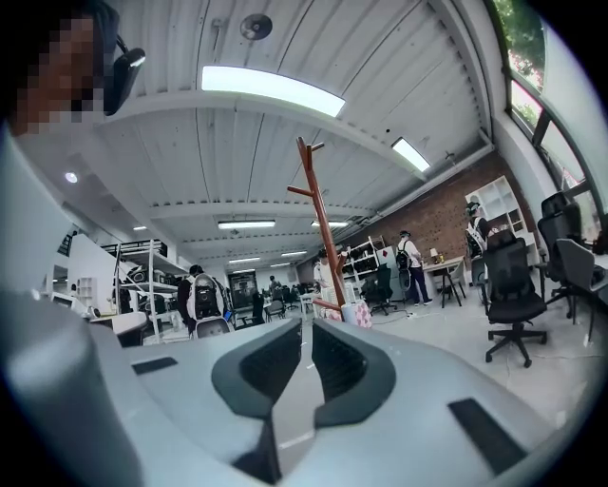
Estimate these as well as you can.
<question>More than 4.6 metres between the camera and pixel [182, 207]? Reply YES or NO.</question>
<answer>NO</answer>
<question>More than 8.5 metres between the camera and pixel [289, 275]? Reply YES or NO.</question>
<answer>NO</answer>
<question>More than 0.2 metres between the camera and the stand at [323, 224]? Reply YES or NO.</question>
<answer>YES</answer>
